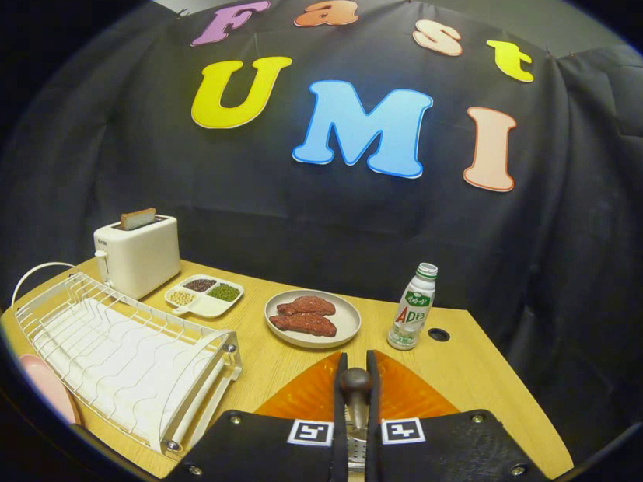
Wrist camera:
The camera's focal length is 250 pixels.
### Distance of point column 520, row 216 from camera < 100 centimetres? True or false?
True.

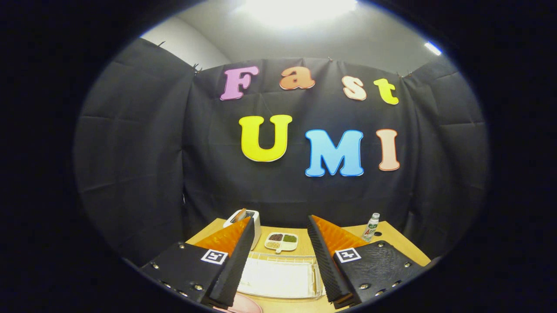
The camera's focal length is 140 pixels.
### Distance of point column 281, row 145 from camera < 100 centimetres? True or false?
True.

